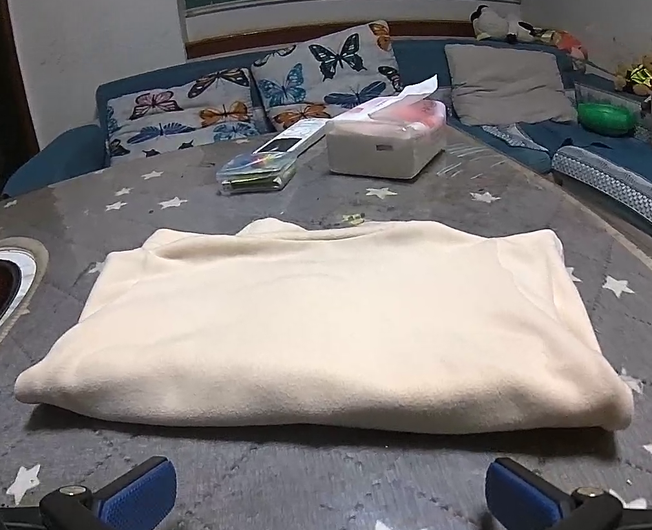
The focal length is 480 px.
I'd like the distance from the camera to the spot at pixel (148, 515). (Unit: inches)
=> around 4.0 in
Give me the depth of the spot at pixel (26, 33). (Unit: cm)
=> around 172.5 cm
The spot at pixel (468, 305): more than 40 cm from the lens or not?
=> nope
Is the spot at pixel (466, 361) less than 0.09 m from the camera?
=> nope
